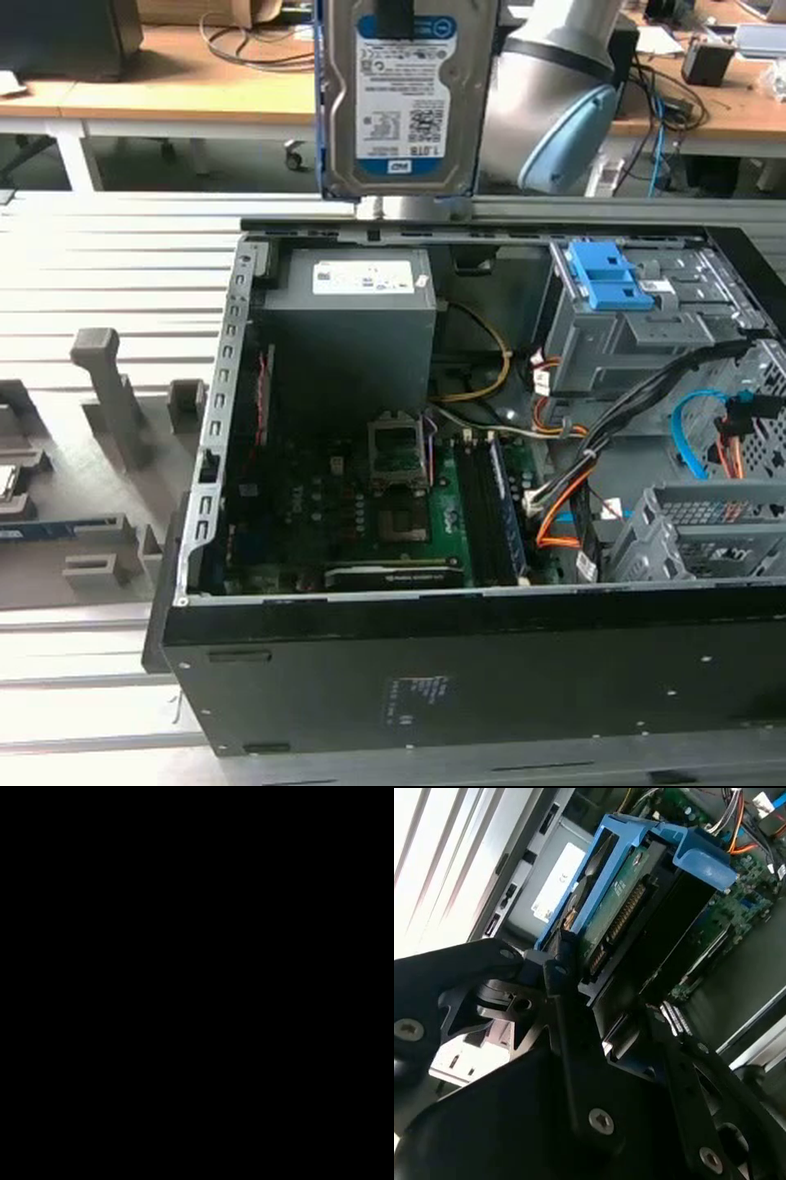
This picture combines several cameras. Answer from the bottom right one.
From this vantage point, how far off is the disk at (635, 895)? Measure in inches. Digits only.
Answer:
4.7
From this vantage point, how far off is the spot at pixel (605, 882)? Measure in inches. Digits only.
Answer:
6.0
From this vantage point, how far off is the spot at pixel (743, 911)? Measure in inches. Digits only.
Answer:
19.4
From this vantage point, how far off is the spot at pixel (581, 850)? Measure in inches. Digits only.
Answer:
11.8
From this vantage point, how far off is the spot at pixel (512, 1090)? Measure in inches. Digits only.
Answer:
2.7
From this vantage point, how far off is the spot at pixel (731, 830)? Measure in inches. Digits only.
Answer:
15.7
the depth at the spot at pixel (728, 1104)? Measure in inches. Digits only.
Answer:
4.0
